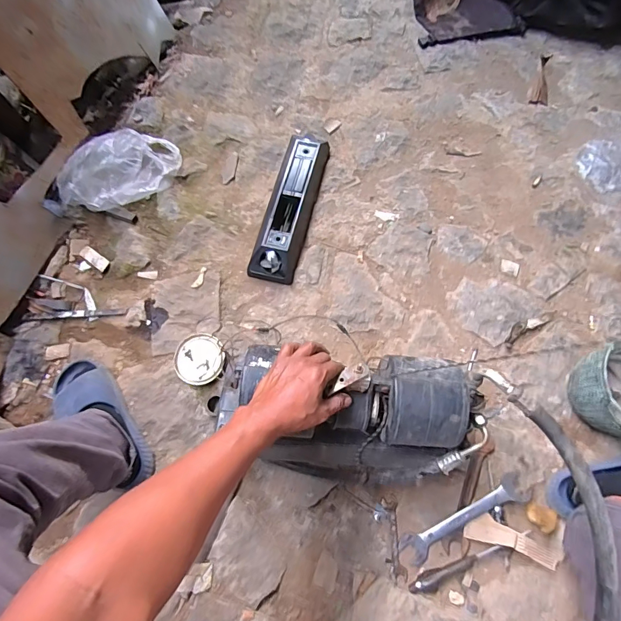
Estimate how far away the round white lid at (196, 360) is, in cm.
85.7
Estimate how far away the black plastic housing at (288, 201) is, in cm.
95.7
